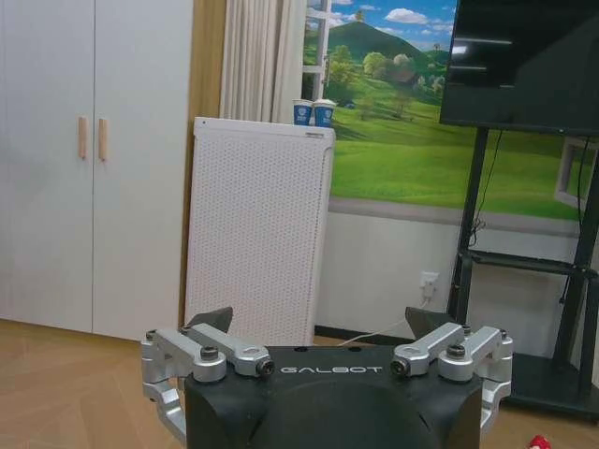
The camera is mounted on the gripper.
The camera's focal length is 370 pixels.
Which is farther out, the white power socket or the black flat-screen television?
The more distant is the white power socket.

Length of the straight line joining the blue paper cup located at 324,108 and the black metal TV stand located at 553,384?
1546 mm or so.

